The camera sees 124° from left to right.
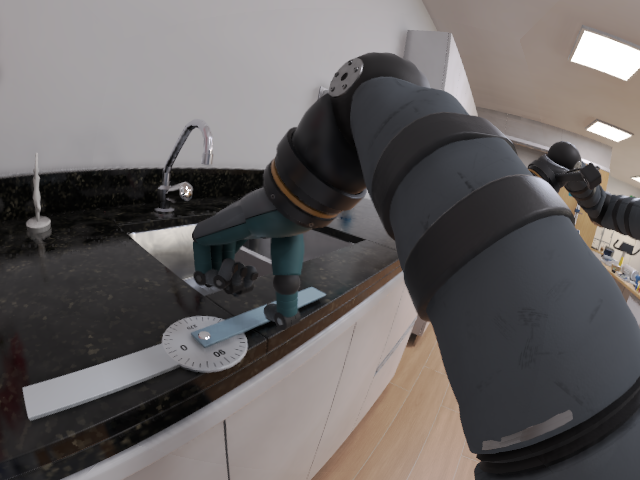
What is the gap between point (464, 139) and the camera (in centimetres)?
8.4

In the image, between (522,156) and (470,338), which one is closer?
(470,338)

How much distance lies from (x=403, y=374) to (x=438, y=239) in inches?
71.64

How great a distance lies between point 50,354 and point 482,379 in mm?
292

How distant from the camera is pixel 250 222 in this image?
0.636 feet

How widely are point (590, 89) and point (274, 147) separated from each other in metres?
3.254

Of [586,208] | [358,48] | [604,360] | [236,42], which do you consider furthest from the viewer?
[358,48]

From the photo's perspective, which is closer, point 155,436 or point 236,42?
point 155,436

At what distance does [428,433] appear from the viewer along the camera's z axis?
1182mm

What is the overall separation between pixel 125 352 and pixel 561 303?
0.278 metres

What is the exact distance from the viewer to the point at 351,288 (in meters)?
0.416

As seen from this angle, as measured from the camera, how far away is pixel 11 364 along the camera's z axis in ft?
0.425

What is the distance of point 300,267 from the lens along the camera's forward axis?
241 millimetres

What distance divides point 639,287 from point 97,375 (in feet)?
11.773

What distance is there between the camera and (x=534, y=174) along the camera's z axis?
354 millimetres

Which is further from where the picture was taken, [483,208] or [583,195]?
[583,195]

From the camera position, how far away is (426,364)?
1.744m

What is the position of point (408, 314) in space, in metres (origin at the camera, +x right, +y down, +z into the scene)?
(0.348, 0.293, 1.101)

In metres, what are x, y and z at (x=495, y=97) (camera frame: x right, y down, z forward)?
(2.524, -2.049, 3.386)

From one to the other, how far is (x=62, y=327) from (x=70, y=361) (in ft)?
0.173

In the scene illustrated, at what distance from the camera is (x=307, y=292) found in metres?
0.363

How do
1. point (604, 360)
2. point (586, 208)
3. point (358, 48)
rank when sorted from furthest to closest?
point (358, 48) → point (586, 208) → point (604, 360)

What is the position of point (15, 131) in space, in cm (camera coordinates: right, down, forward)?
(-61.1, -21.8, 33.5)
